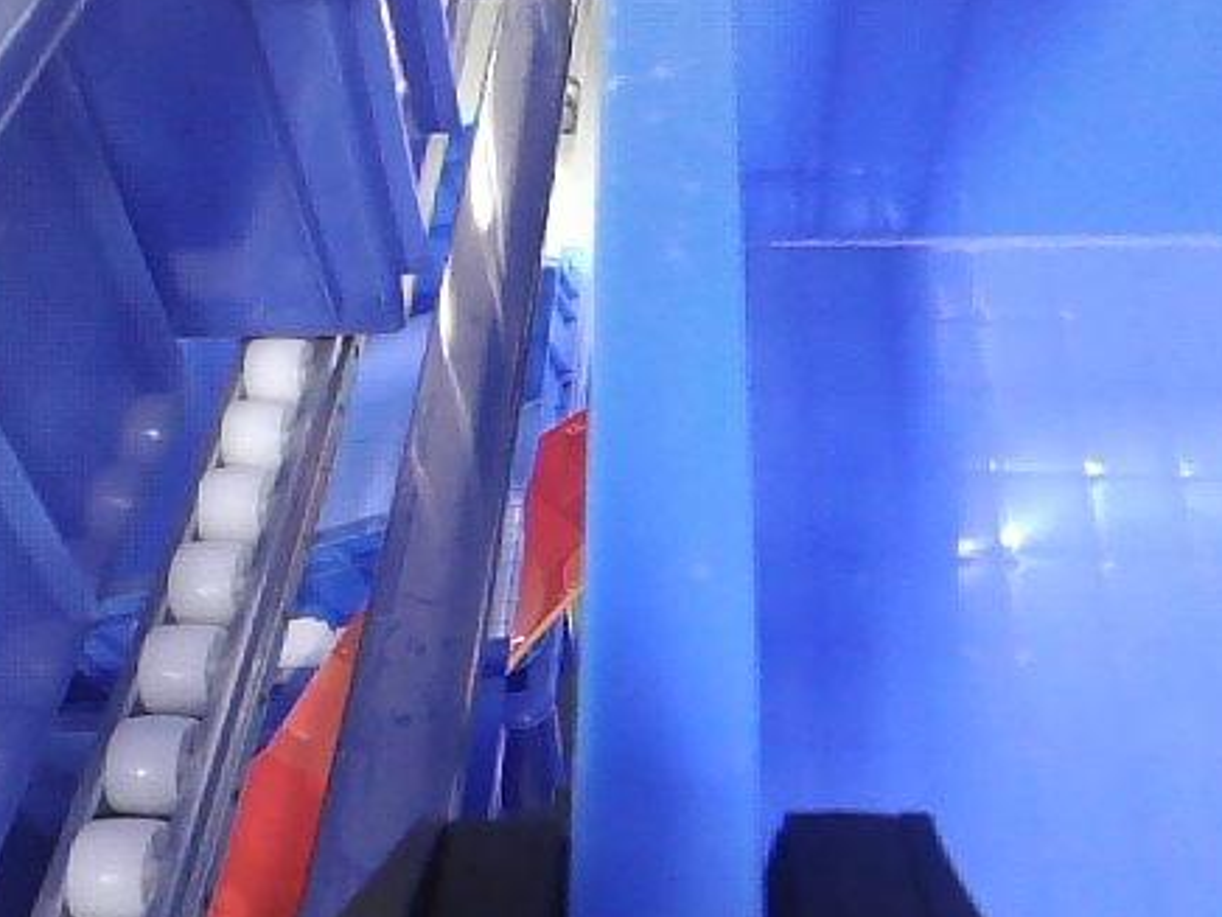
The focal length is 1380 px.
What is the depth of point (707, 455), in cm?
14.5
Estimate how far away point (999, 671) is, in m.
0.291
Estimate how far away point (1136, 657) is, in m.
0.291
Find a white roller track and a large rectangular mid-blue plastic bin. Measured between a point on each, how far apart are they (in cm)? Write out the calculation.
White roller track: pixel (149, 738), depth ≈ 43.0 cm
Large rectangular mid-blue plastic bin: pixel (1128, 598), depth ≈ 29.7 cm
Difference across the image ≈ 26.1 cm
Depth difference = 43.0 - 29.7 = 13.3 cm
Total distance = sqrt(difference across the image^2 + depth difference^2) = sqrt(26.1^2 + 13.3^2) = 29.3 cm
